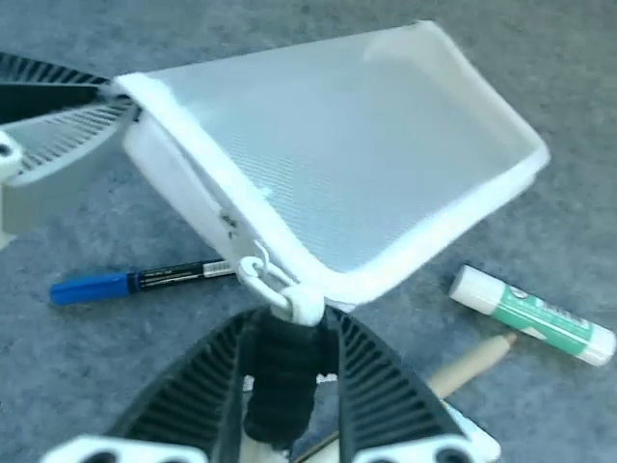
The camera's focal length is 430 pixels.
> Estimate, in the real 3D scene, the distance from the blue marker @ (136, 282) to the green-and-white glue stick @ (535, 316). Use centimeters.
The estimated distance from the green-and-white glue stick @ (535, 316) to the blue marker @ (136, 282) is 20.7 centimeters.
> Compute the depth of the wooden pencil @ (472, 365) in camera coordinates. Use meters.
The depth of the wooden pencil @ (472, 365) is 0.212 meters.
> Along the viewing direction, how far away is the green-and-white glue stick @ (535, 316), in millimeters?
From where the picture was taken, the green-and-white glue stick @ (535, 316) is about 221 millimeters away.
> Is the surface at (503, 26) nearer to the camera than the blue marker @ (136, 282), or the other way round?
The nearer to the camera, of the blue marker @ (136, 282) and the surface at (503, 26), is the blue marker @ (136, 282).
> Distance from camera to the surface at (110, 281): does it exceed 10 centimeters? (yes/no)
yes
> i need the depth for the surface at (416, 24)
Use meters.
Along the camera's viewing axis, the surface at (416, 24) is 0.304 meters out.
